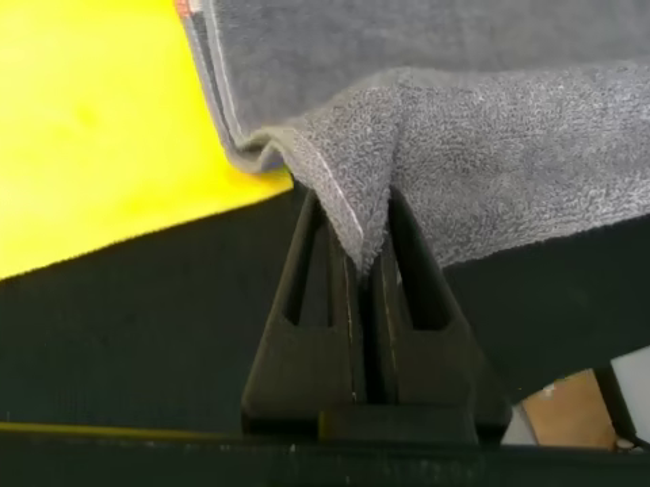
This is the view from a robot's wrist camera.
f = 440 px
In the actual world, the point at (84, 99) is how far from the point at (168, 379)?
158 mm.
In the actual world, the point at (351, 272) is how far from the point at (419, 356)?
22 mm.
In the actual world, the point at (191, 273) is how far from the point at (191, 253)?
12 mm.
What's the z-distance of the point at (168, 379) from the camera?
242 mm.
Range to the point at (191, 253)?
245 mm.
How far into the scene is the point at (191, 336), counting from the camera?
246 mm.
